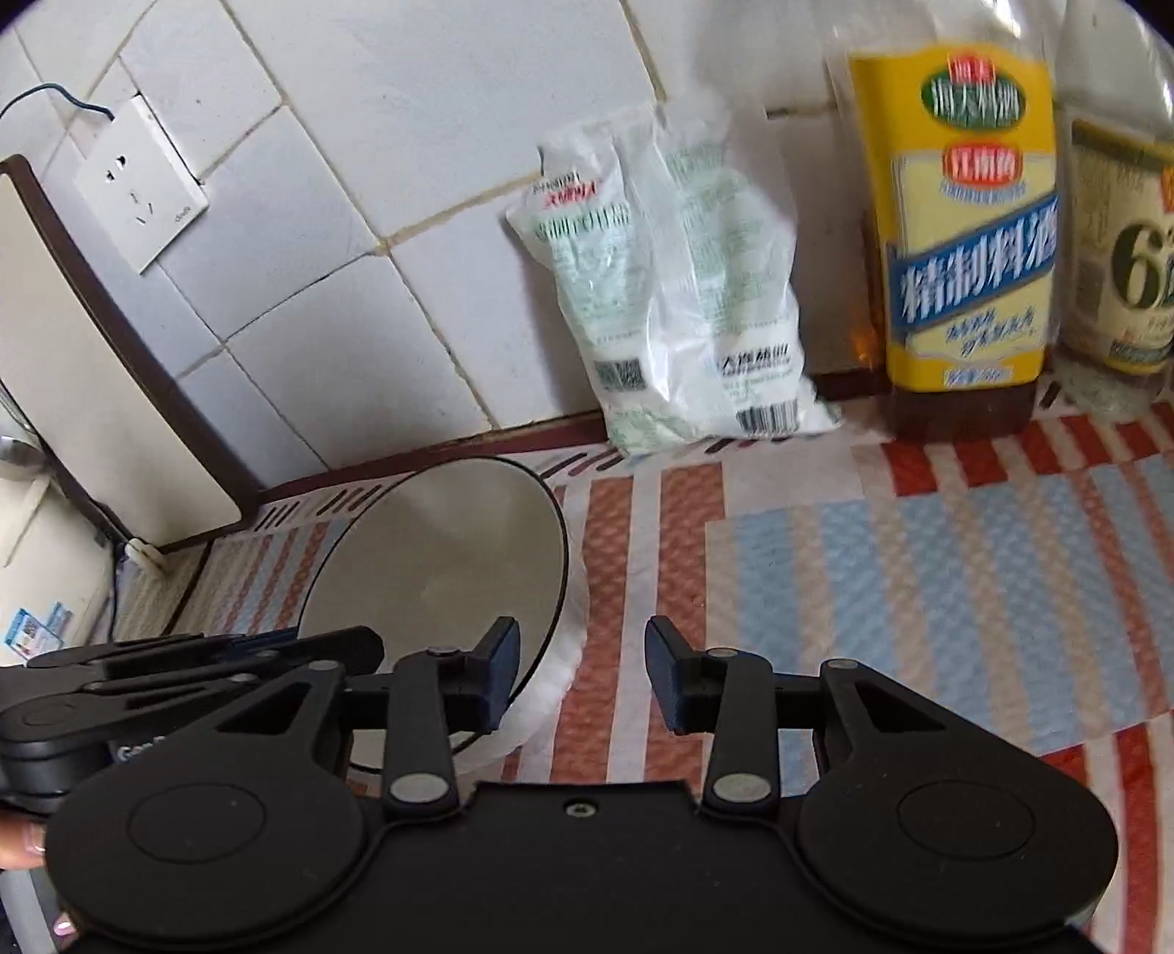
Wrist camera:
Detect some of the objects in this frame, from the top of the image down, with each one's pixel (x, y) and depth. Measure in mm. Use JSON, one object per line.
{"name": "white panel", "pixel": [421, 108], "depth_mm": 182}
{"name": "yellow label bottle", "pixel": [960, 142], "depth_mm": 106}
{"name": "white panel", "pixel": [277, 220], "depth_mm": 227}
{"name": "white plastic packet", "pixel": [666, 233], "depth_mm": 198}
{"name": "white panel", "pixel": [498, 313], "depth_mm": 268}
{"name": "white panel", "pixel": [351, 361], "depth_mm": 302}

